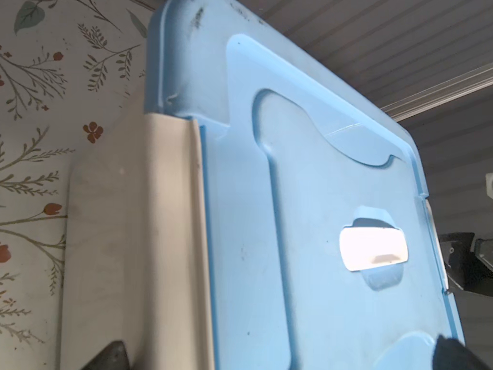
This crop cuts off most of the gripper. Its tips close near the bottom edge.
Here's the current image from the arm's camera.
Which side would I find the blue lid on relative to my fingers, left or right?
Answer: right
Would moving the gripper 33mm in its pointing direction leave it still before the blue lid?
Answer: yes
